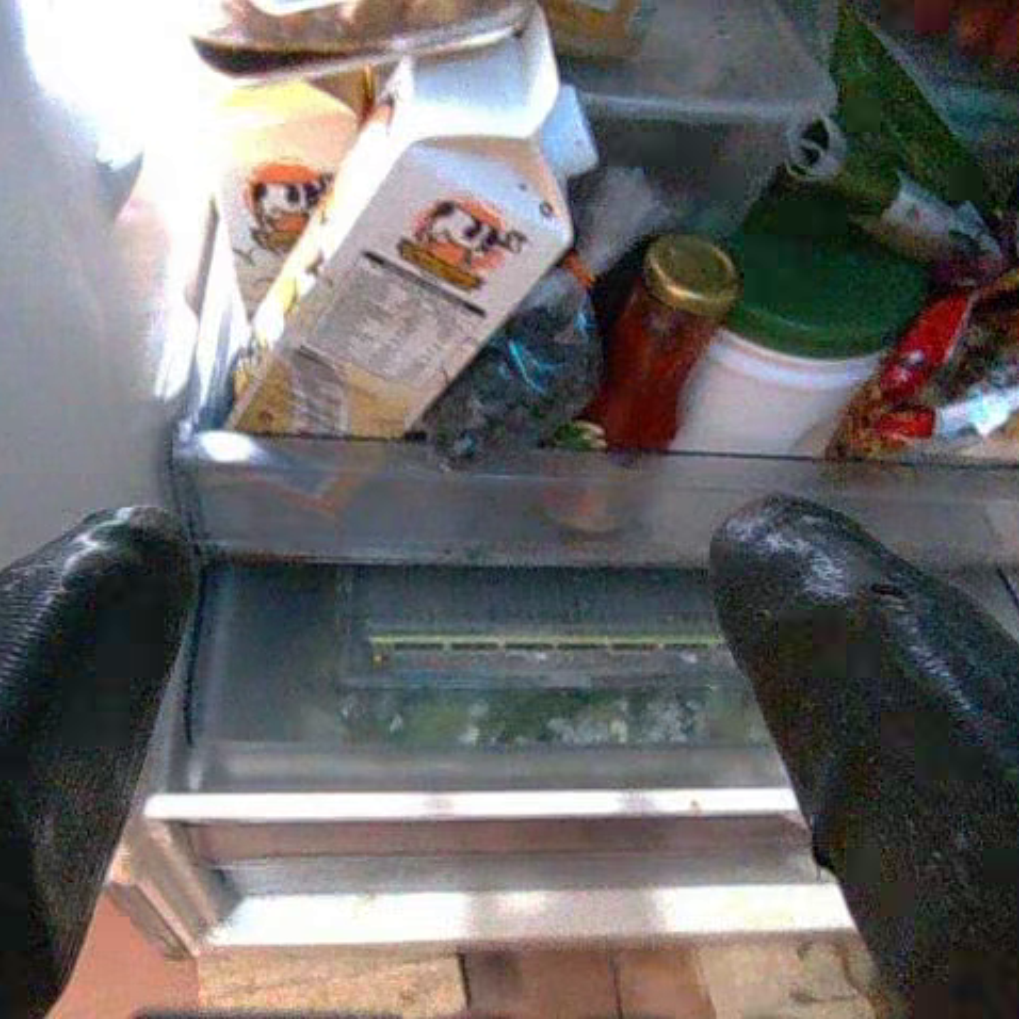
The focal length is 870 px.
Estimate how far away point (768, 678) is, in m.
0.088
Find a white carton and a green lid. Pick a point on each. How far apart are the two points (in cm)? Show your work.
White carton: at (442, 218), depth ≈ 28.5 cm
Green lid: at (821, 295), depth ≈ 35.1 cm
Offset in the image plane ≈ 15.7 cm
Depth offset = 35.1 − 28.5 = 6.6 cm
Total distance = √(offset in the image plane² + depth offset²) = √(15.7² + 6.6²) = 17.0 cm
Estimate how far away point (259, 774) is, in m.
0.408
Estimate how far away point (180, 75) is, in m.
0.300
